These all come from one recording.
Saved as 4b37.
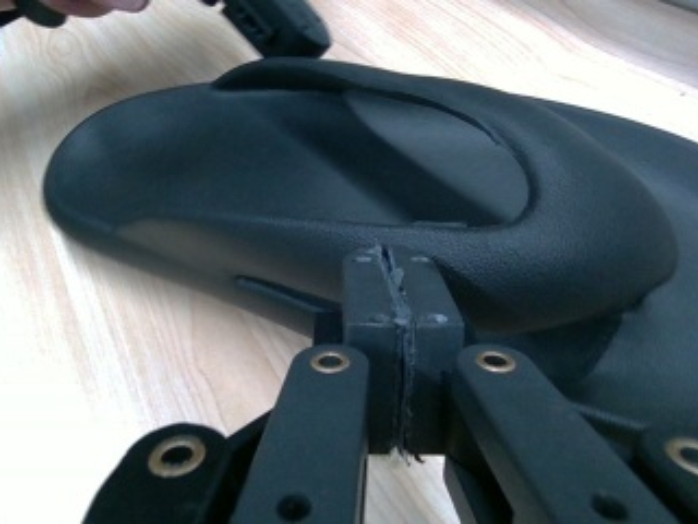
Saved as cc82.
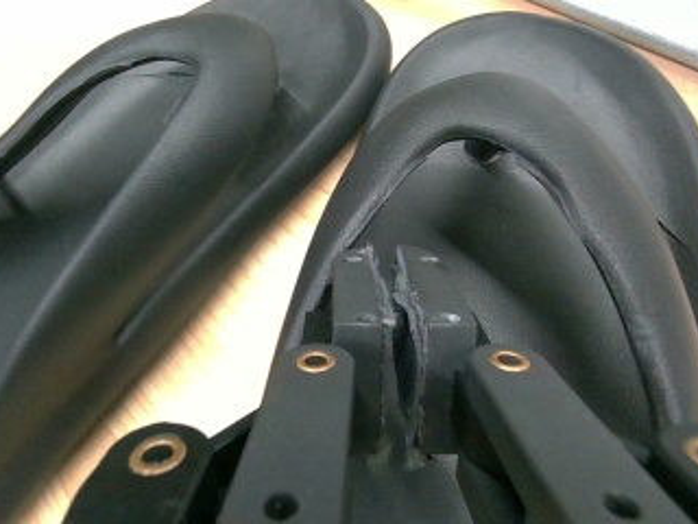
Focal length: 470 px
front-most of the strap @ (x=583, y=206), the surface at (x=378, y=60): the strap @ (x=583, y=206)
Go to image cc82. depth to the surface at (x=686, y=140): 137 millimeters
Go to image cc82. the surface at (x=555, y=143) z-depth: 100 millimeters
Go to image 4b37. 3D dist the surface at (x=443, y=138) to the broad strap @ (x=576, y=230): 66 millimeters
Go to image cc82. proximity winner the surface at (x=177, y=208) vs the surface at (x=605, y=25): the surface at (x=177, y=208)
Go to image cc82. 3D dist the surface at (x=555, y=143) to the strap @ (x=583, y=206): 15 millimeters
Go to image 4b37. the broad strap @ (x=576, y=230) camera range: 103 millimeters
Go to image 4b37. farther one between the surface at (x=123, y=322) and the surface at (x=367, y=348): the surface at (x=123, y=322)
